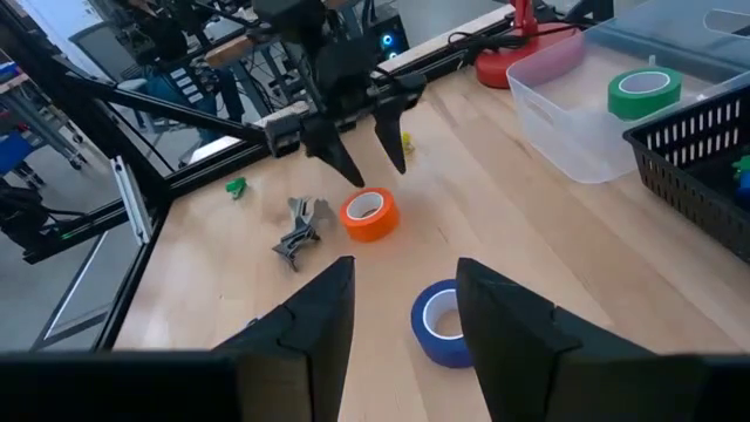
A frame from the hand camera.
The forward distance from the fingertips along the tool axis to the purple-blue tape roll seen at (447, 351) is 11.5 centimeters.
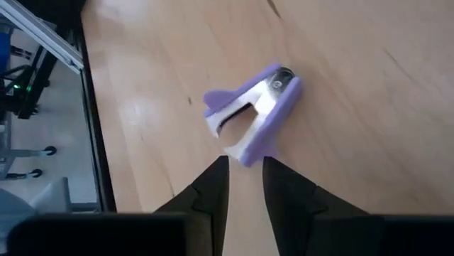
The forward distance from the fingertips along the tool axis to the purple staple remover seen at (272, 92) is 2.7 centimeters.
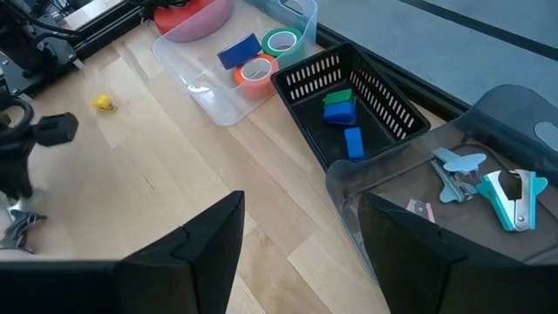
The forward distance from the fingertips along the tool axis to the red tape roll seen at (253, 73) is 31.6 centimeters.
